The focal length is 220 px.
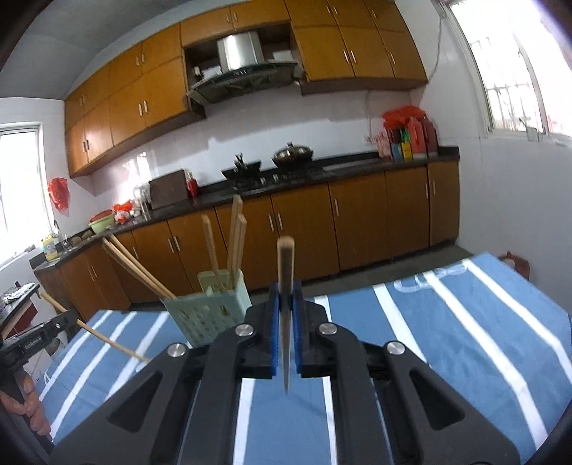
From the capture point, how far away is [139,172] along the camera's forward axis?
1.82m

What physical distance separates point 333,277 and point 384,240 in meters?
0.47

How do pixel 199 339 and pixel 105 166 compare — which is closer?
pixel 199 339

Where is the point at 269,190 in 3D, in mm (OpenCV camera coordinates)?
(-99, -267, 1363)

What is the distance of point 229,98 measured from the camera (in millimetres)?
1656

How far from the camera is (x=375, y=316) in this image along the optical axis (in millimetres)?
364

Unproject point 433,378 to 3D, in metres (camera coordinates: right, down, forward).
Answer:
(0.044, 0.043, 0.042)

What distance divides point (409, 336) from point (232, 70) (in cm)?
167.0

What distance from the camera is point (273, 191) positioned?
1.37 meters

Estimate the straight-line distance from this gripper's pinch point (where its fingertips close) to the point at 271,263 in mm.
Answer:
1412

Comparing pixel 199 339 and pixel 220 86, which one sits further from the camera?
pixel 220 86

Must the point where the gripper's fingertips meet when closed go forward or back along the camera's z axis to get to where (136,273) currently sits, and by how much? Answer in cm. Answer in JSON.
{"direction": "forward", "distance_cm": 12.8}

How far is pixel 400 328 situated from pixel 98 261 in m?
2.00

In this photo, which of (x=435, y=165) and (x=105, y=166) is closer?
(x=435, y=165)

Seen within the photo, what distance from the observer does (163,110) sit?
1324mm

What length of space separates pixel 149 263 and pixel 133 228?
312 mm

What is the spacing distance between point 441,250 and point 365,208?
2.872 feet

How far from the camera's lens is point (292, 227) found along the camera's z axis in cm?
144.8

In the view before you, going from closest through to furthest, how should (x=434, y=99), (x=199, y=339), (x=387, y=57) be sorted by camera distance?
1. (x=199, y=339)
2. (x=387, y=57)
3. (x=434, y=99)

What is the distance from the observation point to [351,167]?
1.56 meters

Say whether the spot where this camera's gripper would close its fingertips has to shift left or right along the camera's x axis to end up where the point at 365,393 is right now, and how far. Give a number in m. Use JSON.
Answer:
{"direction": "right", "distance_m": 0.019}

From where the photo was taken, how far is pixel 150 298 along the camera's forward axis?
1612mm

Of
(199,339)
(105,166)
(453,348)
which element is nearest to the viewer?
(453,348)

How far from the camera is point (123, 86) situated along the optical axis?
3.936ft

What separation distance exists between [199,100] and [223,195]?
0.87 meters

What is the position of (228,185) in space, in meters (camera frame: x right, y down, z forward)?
(-0.498, -0.425, 1.877)

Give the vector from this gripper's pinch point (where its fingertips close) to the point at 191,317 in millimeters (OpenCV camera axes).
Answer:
(-145, 93, 170)
